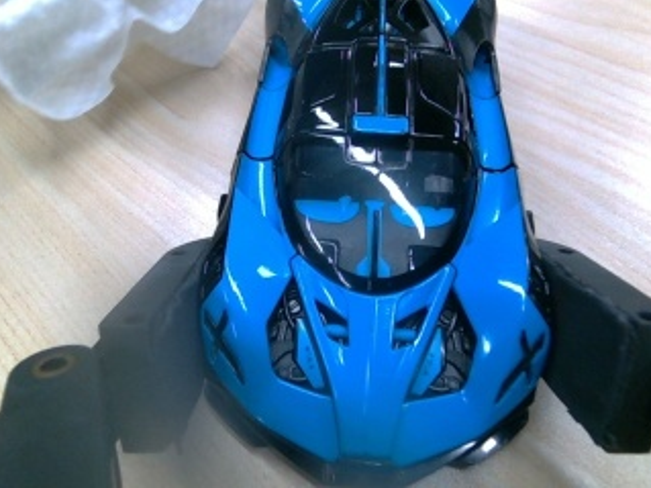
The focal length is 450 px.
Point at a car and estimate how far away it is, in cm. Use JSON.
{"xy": [376, 333], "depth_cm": 7.1}
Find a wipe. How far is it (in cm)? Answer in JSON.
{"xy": [52, 43], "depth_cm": 10.8}
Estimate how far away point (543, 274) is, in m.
0.078
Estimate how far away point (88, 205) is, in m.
0.124
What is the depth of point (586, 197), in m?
0.123
